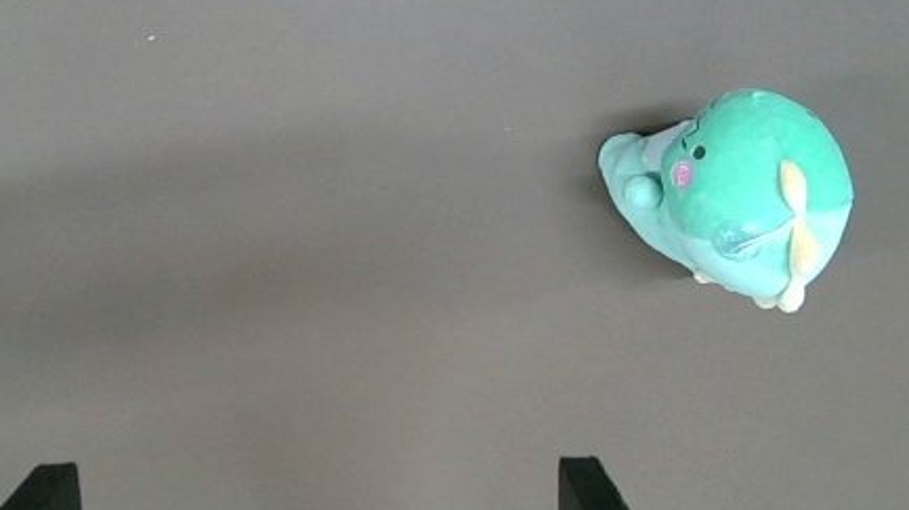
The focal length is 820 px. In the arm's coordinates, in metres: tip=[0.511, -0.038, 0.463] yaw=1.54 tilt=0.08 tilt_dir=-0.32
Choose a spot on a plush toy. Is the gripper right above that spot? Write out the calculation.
Plush toy: at (740, 192)
Going straight down, the gripper lands at: (368, 138)
Gap right in the picture ≈ 0.212 m
Gap up in the picture ≈ -0.006 m
Picture right, in the arm's axes = (cos(yaw), sin(yaw)) = (cos(1.54), sin(1.54)) = (0.031, 1.000)
Picture up, in the arm's axes = (-sin(yaw), cos(yaw)) = (-1.000, 0.031)
Move = gap right * picture right + gap up * picture up = 0.212 * (0.031, 1.000) + (-0.006) * (-1.000, 0.031) = (0.013, 0.212) m
Goal = tip + move = (0.511, -0.038) + (0.013, 0.212) = (0.524, 0.174) m
Length of the move = sqrt(0.013^2 + 0.212^2) = 0.212 m
Lined up (within 0.02 m)? 0.212 >= 0.02, so no
